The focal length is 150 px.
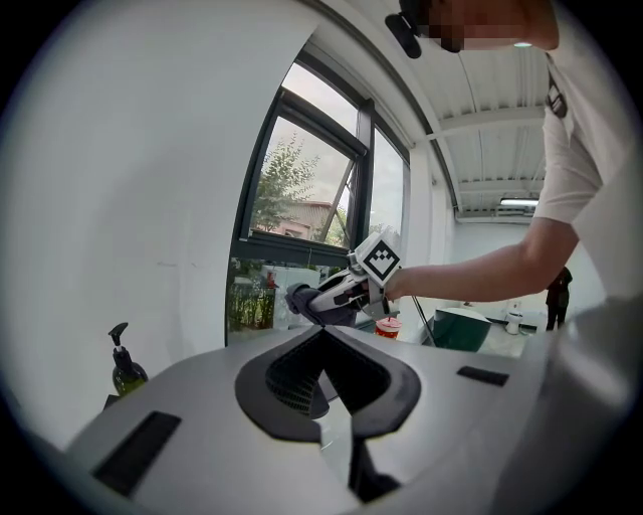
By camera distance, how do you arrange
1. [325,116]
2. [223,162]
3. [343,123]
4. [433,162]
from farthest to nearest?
1. [433,162]
2. [343,123]
3. [325,116]
4. [223,162]

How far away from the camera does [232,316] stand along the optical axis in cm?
74.3

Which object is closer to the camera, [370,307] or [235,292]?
[370,307]

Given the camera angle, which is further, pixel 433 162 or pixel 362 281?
pixel 433 162

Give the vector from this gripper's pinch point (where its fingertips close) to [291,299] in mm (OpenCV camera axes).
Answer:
(-69, 36, 177)

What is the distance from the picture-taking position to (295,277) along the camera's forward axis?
953 millimetres

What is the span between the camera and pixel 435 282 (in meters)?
0.24

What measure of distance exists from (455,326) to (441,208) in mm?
1747

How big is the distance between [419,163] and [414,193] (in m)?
0.39

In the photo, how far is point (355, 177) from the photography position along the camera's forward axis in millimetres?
1007

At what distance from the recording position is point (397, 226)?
1.71 meters

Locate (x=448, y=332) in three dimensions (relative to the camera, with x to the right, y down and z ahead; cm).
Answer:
(146.7, 92.1, 135.3)

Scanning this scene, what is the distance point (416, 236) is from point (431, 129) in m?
1.37

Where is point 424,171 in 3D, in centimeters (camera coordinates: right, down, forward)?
(112.0, -91.2, 137.1)

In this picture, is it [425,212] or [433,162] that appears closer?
[425,212]

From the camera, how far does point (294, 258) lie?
709 mm

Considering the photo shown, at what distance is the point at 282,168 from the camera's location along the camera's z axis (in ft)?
2.36

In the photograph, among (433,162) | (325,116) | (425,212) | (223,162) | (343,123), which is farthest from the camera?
(433,162)

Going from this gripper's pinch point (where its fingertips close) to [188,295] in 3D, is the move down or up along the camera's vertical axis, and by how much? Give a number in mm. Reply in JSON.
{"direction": "down", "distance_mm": 35}

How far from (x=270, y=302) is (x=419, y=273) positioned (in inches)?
32.90

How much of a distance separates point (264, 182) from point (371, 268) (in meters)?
0.67

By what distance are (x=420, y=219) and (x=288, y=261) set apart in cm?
140.6

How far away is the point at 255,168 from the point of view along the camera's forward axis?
553mm

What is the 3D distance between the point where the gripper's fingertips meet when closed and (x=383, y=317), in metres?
0.21

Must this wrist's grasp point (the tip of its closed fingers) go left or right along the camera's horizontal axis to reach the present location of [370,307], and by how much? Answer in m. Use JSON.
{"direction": "right", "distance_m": 0.082}

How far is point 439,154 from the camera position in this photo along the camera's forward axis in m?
1.67

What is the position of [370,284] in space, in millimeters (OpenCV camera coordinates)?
(79, 51, 247)
